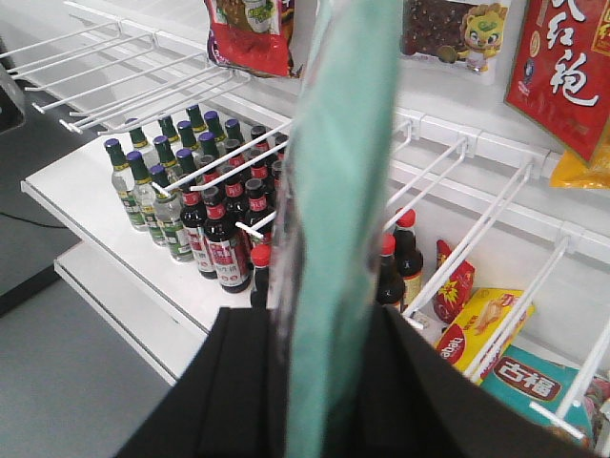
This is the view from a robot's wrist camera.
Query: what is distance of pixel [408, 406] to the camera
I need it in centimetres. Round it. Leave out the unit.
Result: 8
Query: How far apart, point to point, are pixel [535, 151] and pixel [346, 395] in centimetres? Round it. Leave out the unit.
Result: 57
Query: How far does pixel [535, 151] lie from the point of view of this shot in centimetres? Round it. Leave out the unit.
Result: 58
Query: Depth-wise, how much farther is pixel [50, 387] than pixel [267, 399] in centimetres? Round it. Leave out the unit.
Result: 128
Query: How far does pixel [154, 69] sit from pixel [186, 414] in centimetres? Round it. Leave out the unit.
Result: 111
